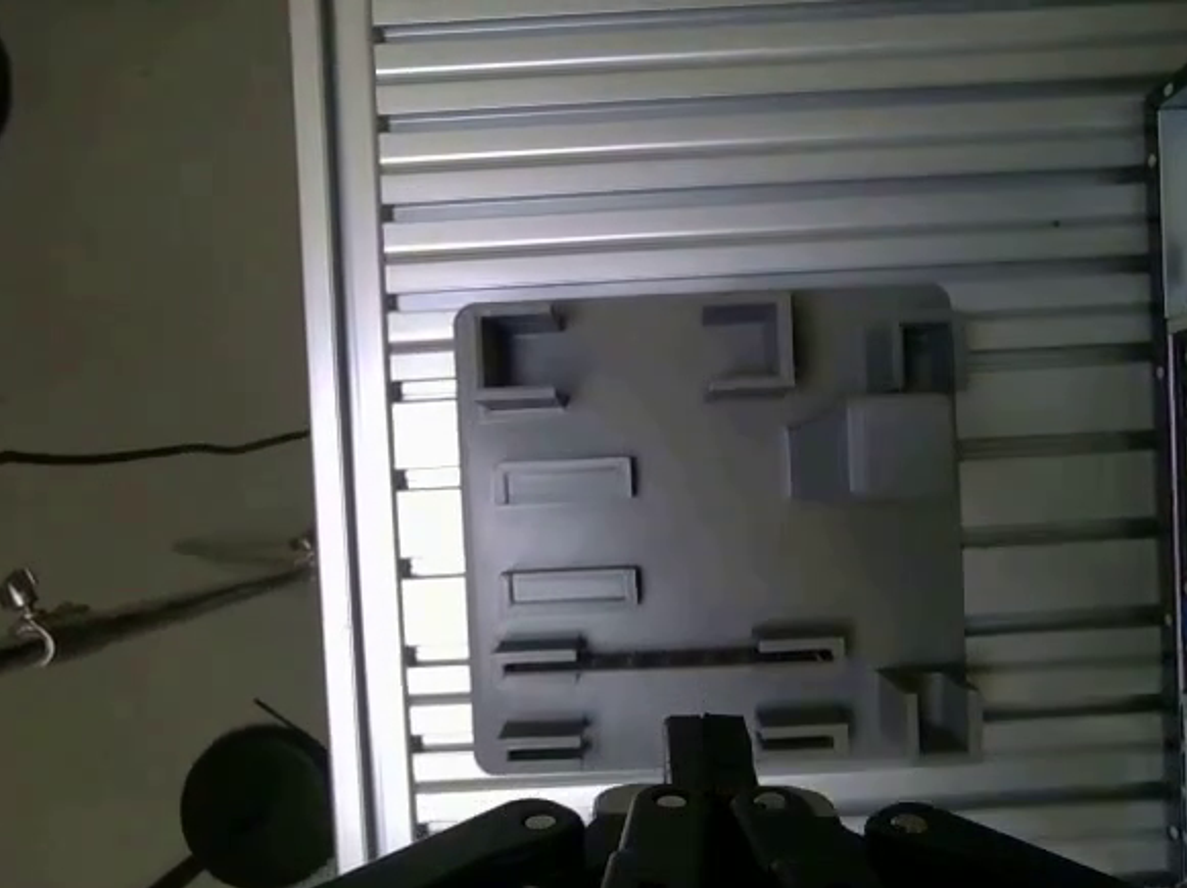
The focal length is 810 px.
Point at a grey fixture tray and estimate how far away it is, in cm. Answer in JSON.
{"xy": [711, 495], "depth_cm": 35.1}
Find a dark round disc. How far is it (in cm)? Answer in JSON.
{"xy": [258, 805], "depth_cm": 114.3}
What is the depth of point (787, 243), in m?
0.357
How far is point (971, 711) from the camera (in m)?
0.320
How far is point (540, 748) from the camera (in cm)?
33.6
